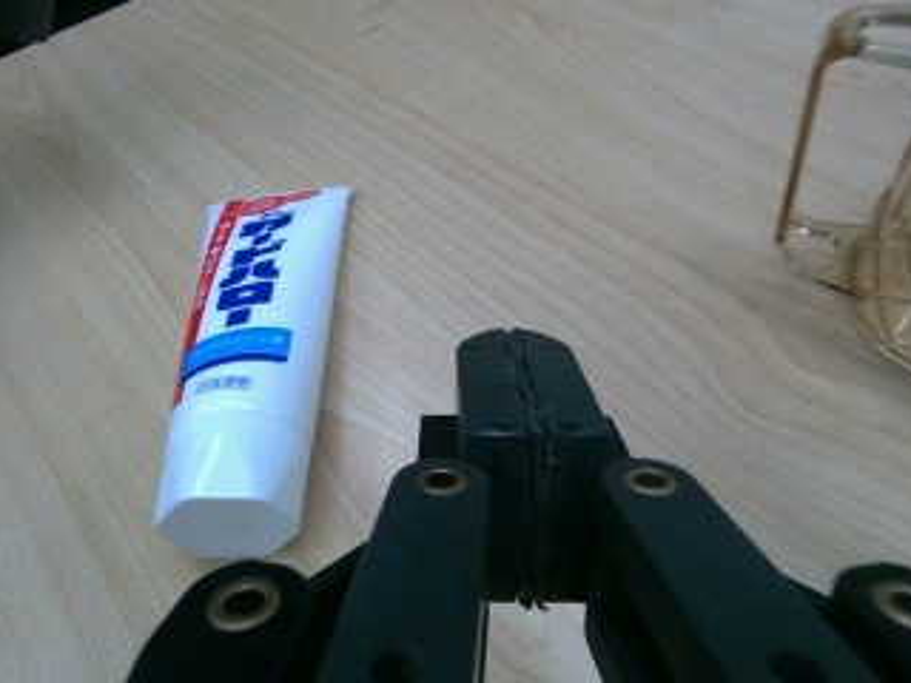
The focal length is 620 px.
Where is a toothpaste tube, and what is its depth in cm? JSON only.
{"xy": [251, 371], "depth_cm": 18.5}
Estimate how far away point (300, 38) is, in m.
0.355
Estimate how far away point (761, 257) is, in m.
0.224
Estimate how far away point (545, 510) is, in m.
0.076
